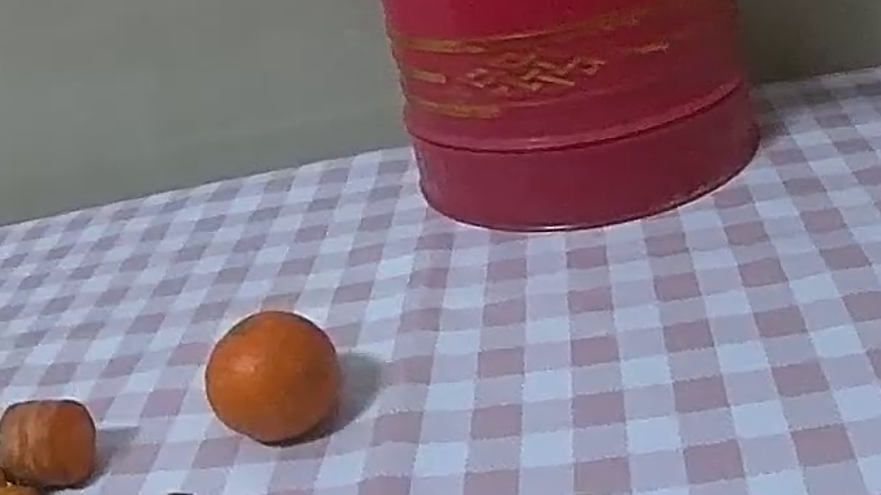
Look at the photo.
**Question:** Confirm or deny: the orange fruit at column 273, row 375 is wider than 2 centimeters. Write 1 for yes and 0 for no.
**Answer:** 1

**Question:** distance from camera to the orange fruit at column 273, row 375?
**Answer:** Approx. 28.5 centimeters.

